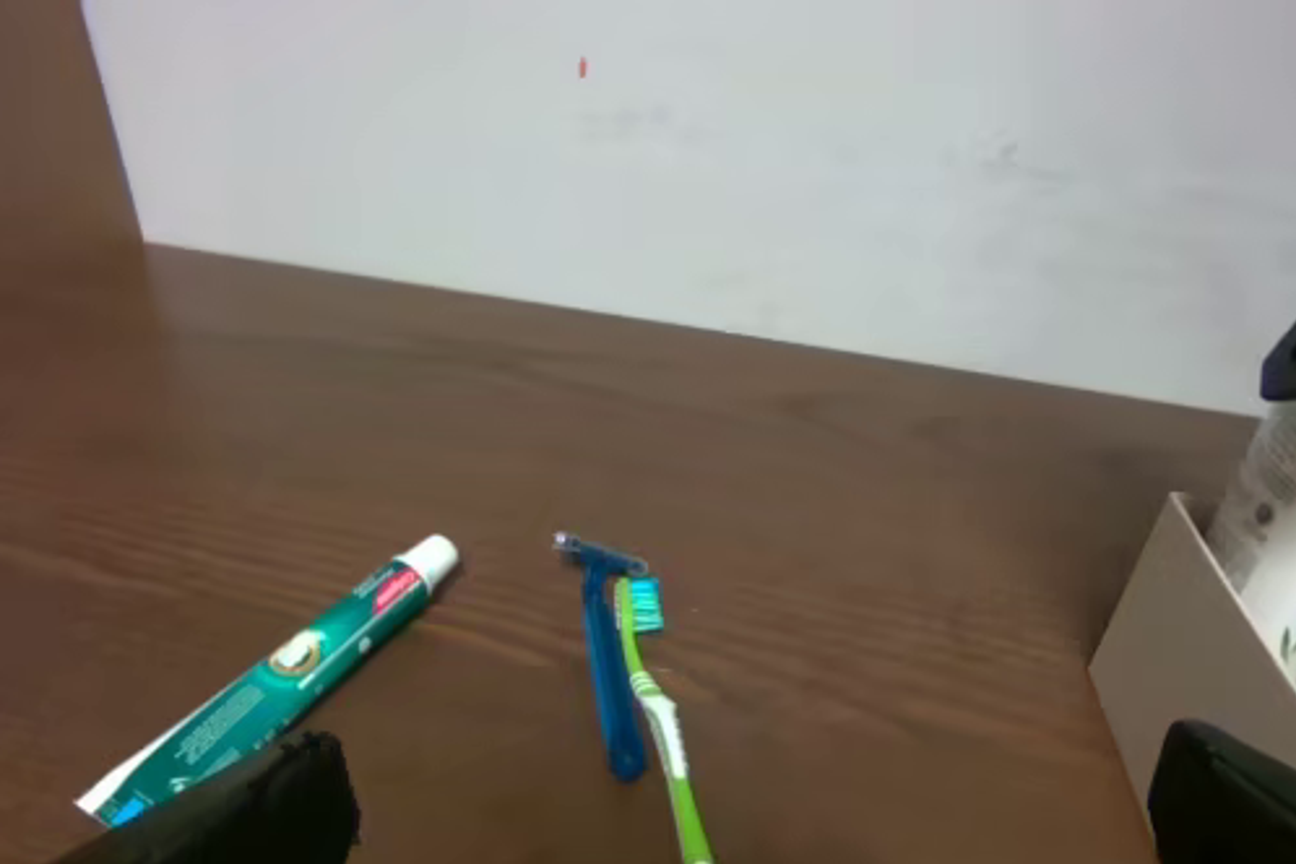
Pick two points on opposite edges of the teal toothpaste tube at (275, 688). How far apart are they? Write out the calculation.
True span ≈ 2.4 cm
Endpoints: (257, 664), (298, 718)
Apparent span = √((298 − 257)² + (718 − 664)²) = 68 px
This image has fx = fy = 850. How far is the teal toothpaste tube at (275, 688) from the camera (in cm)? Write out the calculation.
Distance = focal length × true span / apparent span = 850 × 2.4 / 68 = 30.0 cm
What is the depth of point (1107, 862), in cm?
28.1
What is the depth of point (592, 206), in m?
0.589
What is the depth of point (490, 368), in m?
0.539
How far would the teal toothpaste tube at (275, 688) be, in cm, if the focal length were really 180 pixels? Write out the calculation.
Distance = focal length × true span / apparent span = 180 × 2.4 / 68 = 6.4 cm
